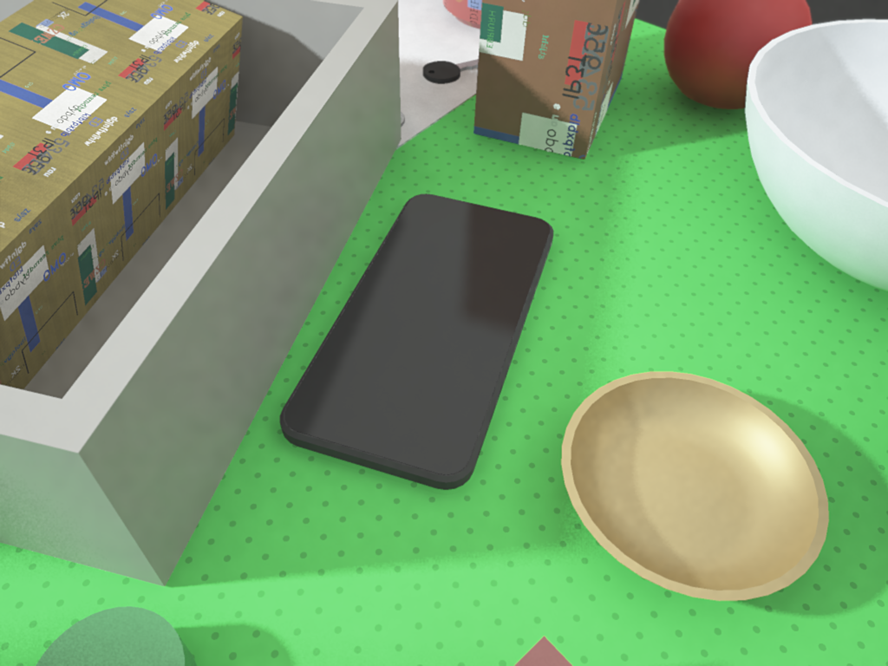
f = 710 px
The depth of the key near <446, 70> minus the depth of the bowl near <695, 486> comes out to 19.3 cm.
The phone near <423, 343> has a depth from the camera of 27.9 cm.
Pixel <373, 163> sits 34.7 cm from the camera.
In terms of distance to the camera, between pixel <813, 15> and pixel <85, 186> the larger belongs to pixel <813, 15>.
From where the picture was taken, pixel <237, 408> is about 24.5 cm away.
